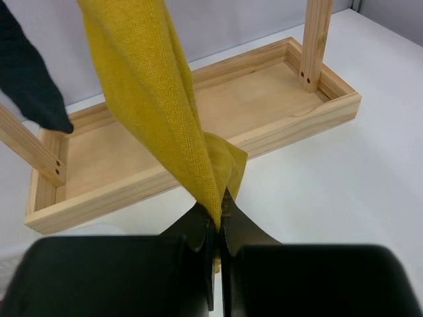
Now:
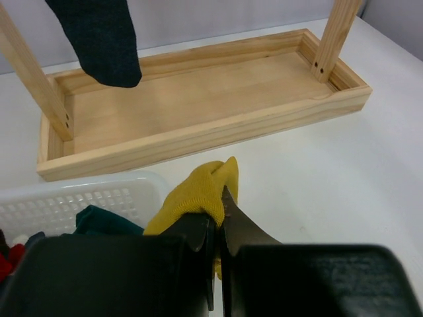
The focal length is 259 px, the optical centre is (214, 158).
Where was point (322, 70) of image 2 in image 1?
[308, 80]
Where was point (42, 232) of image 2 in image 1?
hidden
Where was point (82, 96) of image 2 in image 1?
[76, 139]
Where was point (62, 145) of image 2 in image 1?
[55, 191]
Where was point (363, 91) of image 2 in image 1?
[351, 99]
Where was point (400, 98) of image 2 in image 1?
[401, 97]
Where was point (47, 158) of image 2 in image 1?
[34, 209]
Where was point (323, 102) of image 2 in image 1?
[306, 118]
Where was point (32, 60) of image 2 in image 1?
[11, 120]
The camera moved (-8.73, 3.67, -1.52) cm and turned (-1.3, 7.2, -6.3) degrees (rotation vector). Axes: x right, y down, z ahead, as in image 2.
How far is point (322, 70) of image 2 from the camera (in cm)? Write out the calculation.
Match in image 1: (308, 80)
Lens distortion: small
With the camera's turn undone = (308, 80) rotated by (1.3, -7.2, 6.3) degrees = (281, 85)
Shift in x = 281 - 322 = -41 px
Pixels from centre = 281 - 214 = 67 px
Depth = (focal length * move right - pixels from centre * move ahead) / shift = (259 * (-8.73) - 67 * (-1.52)) / (-41) = (-2261.07 - (-101.84)) / (-41) = -2159.23 / (-41) = 52.7 cm
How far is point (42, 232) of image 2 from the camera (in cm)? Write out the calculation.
Match in image 1: hidden, so can't triangulate
Depth ~ 30.5 cm
